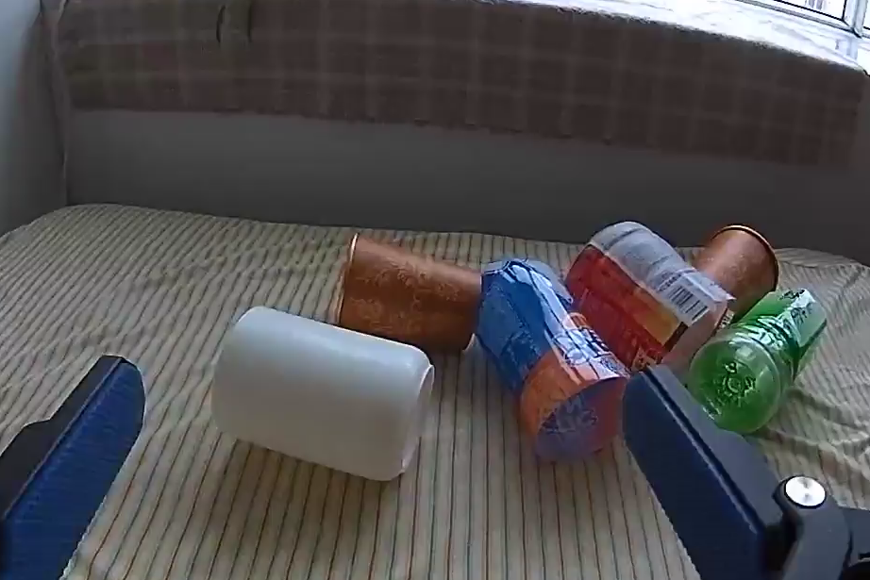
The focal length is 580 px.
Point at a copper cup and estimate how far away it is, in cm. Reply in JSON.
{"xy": [419, 301], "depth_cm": 34.3}
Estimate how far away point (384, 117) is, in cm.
56.8
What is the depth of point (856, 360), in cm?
33.9
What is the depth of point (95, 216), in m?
0.51
